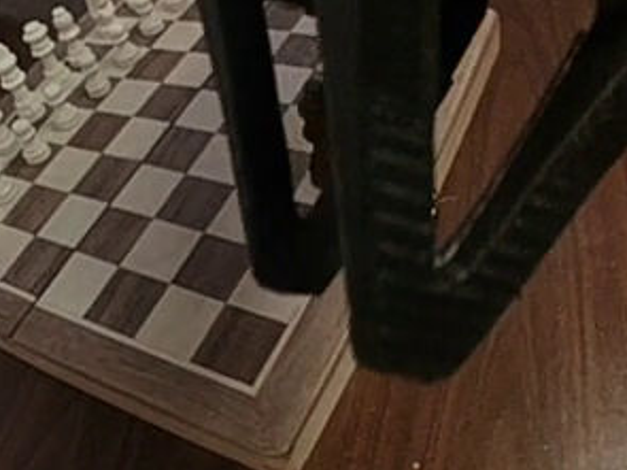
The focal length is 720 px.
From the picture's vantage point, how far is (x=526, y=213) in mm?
92

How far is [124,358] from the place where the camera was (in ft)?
0.948

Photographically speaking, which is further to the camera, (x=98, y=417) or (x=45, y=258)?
(x=45, y=258)

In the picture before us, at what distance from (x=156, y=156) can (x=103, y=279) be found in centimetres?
8.0

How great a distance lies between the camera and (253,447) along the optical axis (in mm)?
256

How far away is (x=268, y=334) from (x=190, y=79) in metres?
0.184

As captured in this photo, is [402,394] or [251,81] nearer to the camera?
[251,81]

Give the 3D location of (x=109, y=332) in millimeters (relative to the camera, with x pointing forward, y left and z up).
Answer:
(298, 88, -43)

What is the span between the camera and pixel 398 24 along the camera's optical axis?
3.09 inches

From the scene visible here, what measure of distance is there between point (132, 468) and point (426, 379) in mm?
220

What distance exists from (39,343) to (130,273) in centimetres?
5.3

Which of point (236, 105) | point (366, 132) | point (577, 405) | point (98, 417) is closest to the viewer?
point (366, 132)

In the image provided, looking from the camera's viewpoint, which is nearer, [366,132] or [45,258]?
[366,132]

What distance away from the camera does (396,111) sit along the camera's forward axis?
0.273ft

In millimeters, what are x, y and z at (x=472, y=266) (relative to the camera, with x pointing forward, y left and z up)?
(93, -21, -4)

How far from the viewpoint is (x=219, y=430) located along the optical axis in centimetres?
26.2

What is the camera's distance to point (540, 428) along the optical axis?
26.7 cm

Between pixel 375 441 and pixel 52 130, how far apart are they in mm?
261

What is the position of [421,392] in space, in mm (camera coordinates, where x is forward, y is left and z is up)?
(285, -45, -63)

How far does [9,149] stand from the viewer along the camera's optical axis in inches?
15.45

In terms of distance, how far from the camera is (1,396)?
0.314m

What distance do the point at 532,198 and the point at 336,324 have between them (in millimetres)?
198

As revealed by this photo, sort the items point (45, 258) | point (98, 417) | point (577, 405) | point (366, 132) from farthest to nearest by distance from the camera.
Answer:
1. point (45, 258)
2. point (98, 417)
3. point (577, 405)
4. point (366, 132)
